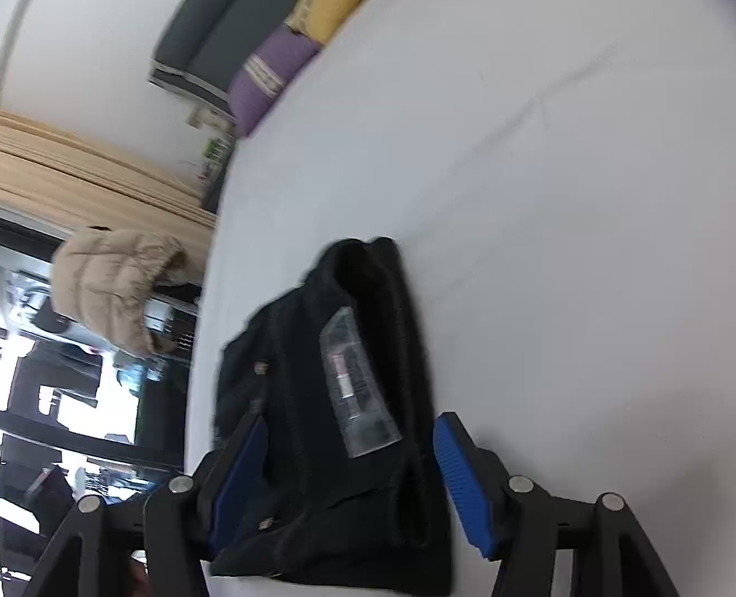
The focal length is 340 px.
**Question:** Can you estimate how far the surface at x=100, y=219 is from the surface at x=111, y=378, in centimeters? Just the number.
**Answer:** 155.3

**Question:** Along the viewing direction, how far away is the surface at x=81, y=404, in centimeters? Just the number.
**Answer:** 187.7

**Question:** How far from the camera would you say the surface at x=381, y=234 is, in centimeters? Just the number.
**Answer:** 27.8

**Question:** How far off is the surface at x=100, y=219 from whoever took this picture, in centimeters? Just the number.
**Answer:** 125.2

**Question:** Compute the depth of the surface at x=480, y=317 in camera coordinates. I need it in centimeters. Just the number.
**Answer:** 18.2

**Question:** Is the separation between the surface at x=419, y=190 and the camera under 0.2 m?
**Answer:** no

